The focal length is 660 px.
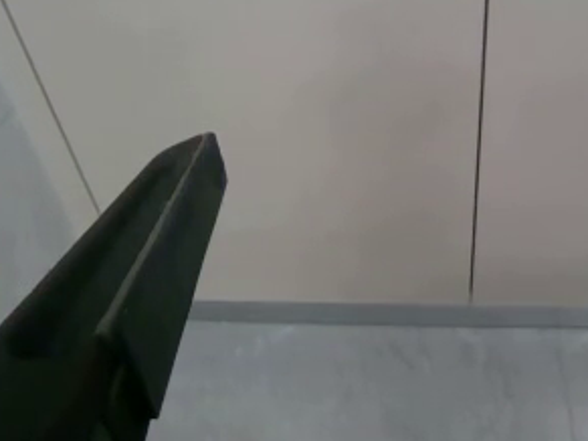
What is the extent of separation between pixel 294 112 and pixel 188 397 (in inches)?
17.80

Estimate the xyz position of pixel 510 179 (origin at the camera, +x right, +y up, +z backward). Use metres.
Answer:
(0.220, 0.042, -0.646)

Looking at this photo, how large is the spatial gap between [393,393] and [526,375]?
0.587ft

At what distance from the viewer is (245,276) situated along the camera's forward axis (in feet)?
2.67

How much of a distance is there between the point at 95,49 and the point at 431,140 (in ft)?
1.02

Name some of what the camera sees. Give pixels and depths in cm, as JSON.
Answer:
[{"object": "closed cabinet doors", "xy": [281, 53], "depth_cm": 58.3}]

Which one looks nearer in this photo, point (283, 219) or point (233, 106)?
point (233, 106)

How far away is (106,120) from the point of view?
66.8 cm

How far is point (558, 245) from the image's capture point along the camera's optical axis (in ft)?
2.32

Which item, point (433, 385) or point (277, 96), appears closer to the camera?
point (277, 96)

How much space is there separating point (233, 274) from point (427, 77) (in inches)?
14.03

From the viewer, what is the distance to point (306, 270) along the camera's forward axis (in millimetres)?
792

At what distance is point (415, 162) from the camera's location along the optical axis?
649 mm

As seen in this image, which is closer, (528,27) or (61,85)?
(528,27)

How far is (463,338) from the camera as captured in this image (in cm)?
90.1

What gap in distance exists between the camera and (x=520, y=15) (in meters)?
0.52

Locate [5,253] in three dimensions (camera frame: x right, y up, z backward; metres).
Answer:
(-0.261, -0.029, -0.668)

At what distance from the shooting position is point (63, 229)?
76.8 centimetres
